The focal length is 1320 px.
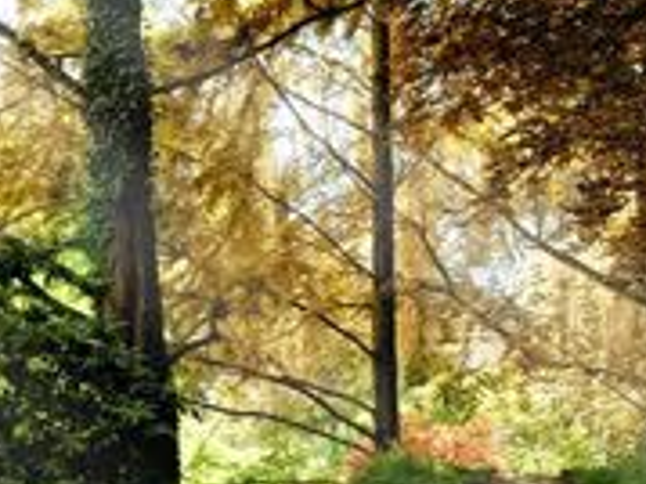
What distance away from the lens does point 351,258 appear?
16787 mm

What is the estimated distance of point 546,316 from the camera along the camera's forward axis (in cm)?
1786

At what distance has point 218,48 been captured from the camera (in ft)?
41.0

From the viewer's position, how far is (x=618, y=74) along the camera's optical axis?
302 inches

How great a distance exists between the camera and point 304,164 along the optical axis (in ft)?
54.0

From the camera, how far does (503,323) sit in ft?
56.2

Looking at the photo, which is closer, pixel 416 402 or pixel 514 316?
pixel 514 316

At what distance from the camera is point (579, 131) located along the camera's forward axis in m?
8.07

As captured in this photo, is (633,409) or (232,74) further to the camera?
(633,409)

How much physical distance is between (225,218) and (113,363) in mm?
4320

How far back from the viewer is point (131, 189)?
11.1 metres

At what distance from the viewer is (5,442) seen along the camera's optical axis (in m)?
9.64

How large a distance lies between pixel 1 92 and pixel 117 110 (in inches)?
65.1

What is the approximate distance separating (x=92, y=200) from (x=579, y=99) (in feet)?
14.4

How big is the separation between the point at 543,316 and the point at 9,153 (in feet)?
27.6

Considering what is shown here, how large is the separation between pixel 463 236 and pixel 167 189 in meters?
5.67

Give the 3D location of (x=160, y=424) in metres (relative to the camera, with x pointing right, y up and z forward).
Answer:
(-1.28, -1.43, 10.29)

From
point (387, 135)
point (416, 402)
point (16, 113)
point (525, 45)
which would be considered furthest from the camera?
point (416, 402)

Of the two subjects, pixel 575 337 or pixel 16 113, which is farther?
pixel 575 337

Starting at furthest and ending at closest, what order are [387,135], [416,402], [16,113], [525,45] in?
[416,402] → [387,135] → [16,113] → [525,45]

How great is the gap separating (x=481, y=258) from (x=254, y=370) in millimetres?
4270

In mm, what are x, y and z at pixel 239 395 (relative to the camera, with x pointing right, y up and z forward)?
(-1120, -2038, 17529)

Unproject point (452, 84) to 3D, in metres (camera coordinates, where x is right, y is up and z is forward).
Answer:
(0.87, 1.07, 9.10)
